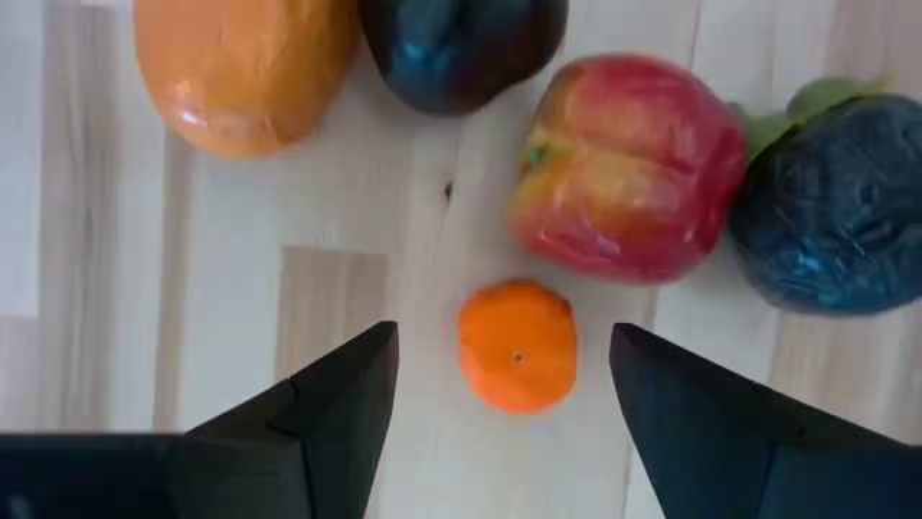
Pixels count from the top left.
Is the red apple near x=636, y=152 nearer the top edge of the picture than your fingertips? Yes.
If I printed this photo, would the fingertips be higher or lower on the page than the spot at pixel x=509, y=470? The fingertips are higher in the photo.
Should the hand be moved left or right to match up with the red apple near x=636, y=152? Right, as far as I can tell.
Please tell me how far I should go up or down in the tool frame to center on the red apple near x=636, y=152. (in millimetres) Go 41 millimetres up.
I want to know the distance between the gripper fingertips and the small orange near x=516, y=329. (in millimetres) It's 31 millimetres.
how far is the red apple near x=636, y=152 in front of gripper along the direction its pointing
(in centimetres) It's 1.7 centimetres.
